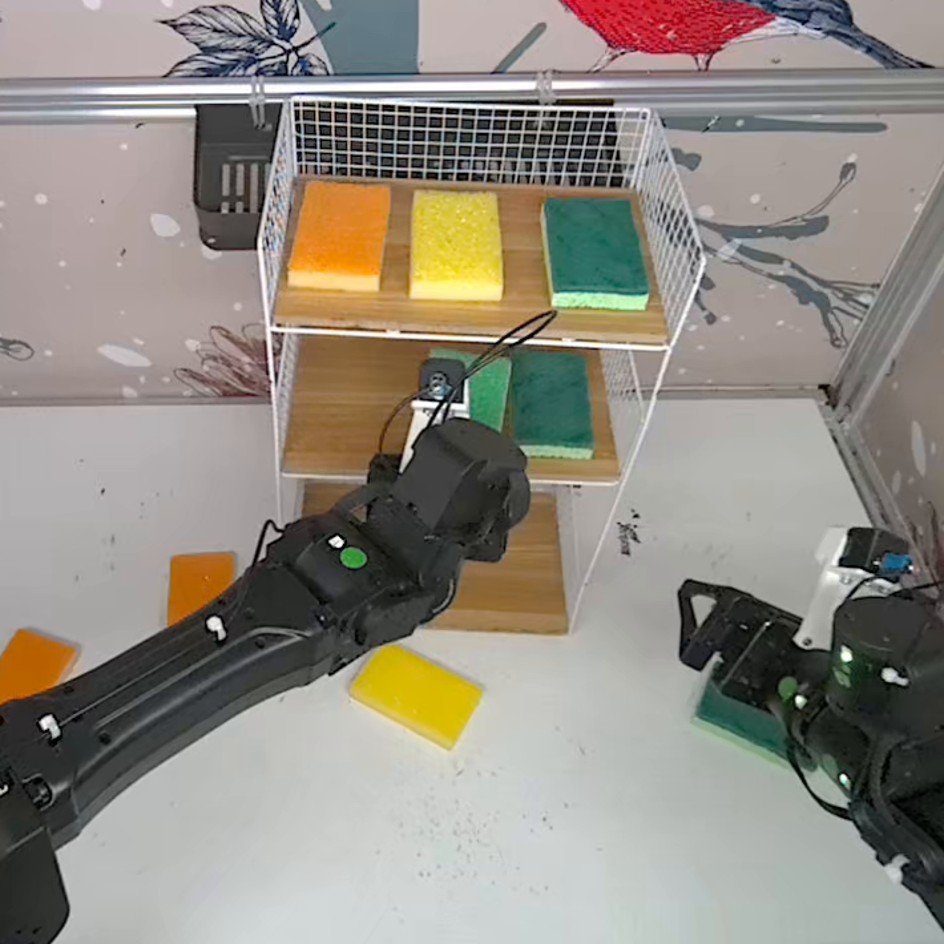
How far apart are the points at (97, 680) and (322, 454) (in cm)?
40.1
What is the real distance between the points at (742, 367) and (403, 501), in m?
0.828
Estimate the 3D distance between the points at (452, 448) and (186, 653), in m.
0.192
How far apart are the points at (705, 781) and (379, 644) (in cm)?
52.4
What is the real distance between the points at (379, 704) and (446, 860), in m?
0.162
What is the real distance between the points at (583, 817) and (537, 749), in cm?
7.3
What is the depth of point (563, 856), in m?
0.866
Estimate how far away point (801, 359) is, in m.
1.215
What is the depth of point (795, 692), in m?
0.633
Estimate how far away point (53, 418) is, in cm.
122.7
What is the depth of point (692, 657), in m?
0.686
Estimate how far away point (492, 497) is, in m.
0.580
